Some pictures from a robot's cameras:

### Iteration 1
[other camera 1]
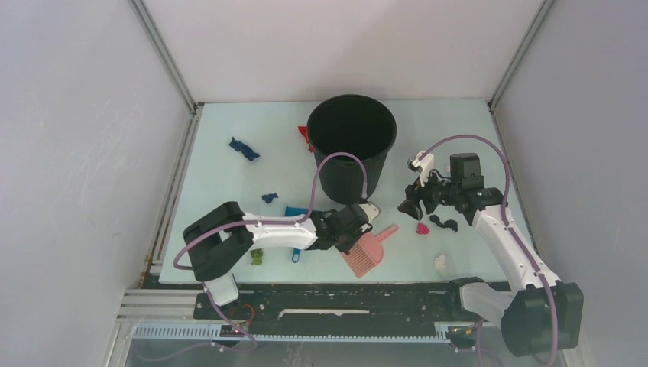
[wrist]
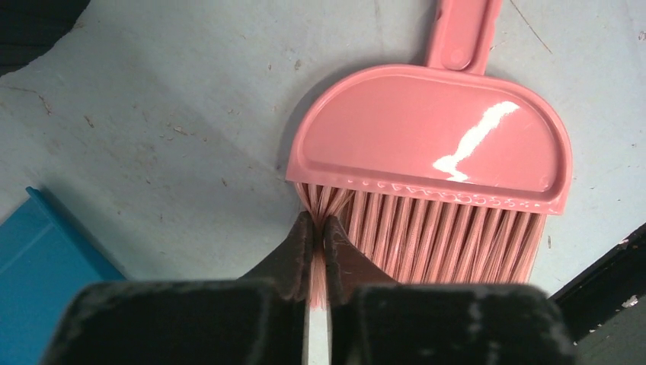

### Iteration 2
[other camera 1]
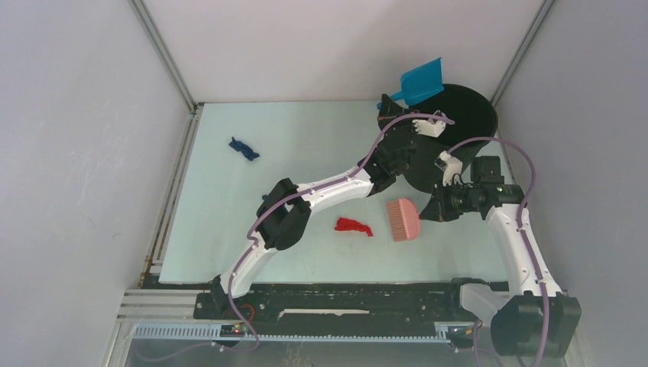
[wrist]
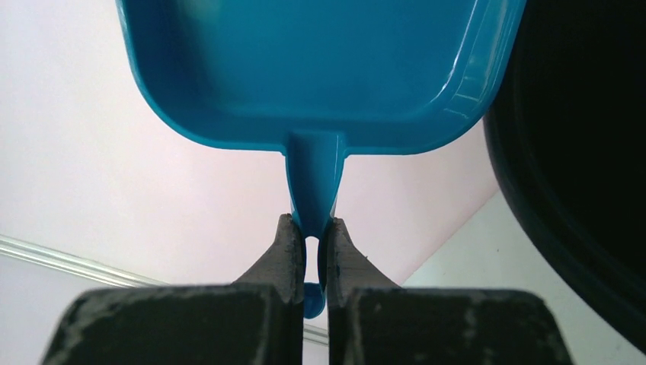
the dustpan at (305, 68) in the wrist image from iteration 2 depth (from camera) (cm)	12.3
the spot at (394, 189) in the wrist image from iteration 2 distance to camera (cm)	52.7
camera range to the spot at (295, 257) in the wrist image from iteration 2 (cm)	9.6
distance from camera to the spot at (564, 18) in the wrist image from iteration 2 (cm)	11.9
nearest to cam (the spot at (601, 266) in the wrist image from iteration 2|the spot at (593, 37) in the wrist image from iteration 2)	spot at (601, 266) in the wrist image from iteration 2
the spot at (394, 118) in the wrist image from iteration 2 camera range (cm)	12.8
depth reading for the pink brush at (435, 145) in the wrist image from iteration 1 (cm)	13.9
